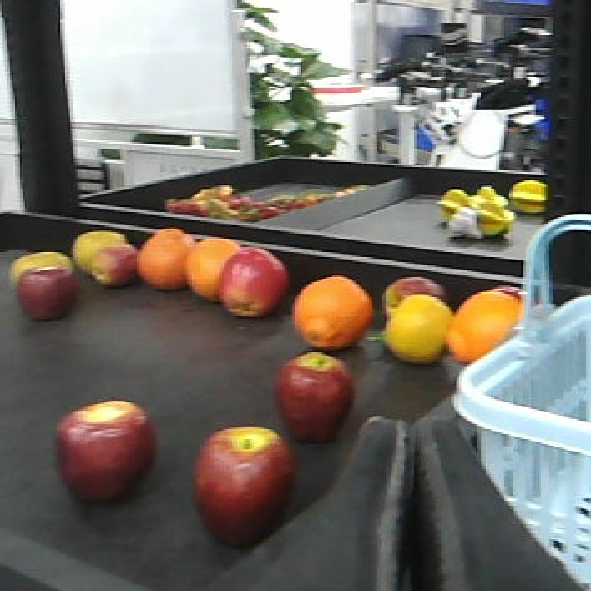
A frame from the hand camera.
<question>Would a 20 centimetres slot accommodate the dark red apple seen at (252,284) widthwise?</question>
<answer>Yes.</answer>
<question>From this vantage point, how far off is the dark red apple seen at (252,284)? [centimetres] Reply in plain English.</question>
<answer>Maybe 113.7 centimetres.</answer>
